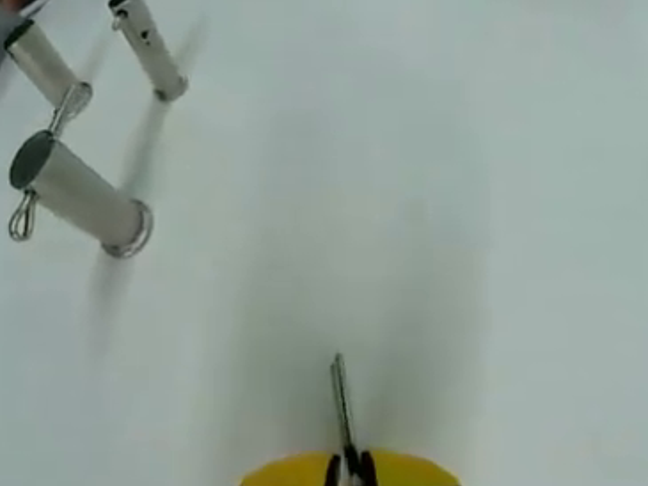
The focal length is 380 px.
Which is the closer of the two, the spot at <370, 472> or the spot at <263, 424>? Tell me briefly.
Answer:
The spot at <370, 472>, by the look of it.
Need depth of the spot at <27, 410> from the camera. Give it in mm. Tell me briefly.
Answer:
120 mm, roughly.
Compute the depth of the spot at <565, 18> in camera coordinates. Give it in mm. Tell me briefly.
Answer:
Approximately 188 mm.
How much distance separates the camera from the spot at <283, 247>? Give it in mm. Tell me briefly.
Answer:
Maybe 139 mm.
